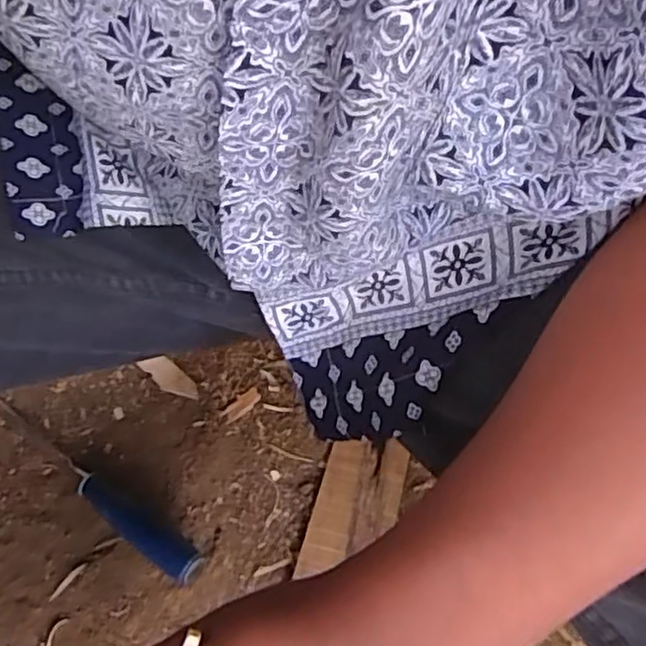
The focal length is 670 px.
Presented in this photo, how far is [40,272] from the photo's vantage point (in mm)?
336

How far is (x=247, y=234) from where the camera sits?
0.26 m

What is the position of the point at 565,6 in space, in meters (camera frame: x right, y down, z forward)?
(0.061, -0.082, 0.175)

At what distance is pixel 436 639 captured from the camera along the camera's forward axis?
0.769 feet

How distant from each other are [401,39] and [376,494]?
385 mm

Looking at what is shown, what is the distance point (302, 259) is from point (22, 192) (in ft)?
0.50

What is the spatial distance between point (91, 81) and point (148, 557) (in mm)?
345

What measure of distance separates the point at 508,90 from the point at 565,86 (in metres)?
0.02

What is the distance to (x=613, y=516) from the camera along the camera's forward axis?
0.700ft

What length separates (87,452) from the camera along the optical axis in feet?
1.68

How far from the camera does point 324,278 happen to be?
0.883ft

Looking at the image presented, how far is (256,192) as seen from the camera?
24.1 centimetres

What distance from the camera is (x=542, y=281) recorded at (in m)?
0.28

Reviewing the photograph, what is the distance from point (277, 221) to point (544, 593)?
155 millimetres

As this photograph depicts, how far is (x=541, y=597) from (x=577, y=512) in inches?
1.28

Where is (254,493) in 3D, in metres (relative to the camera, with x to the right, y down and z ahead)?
(-0.054, 0.125, 0.505)

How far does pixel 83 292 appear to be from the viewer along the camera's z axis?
1.154 ft

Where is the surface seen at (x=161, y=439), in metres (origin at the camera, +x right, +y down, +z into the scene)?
(-0.129, 0.089, 0.523)
